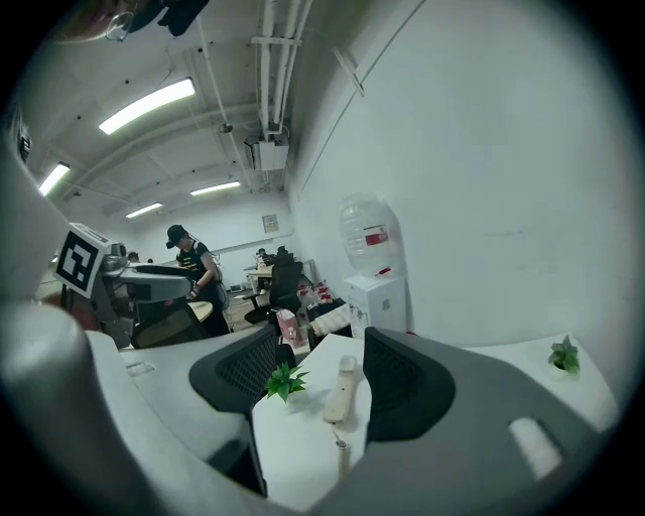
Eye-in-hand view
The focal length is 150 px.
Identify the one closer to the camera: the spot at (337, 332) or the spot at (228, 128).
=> the spot at (337, 332)
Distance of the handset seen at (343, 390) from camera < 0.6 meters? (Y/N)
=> Y
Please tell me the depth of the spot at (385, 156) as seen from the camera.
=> ~0.76 meters
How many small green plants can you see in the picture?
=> Two plants
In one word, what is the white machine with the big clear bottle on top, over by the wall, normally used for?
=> Drinking
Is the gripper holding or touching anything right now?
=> No, the gripper isn't holding or touching anything.
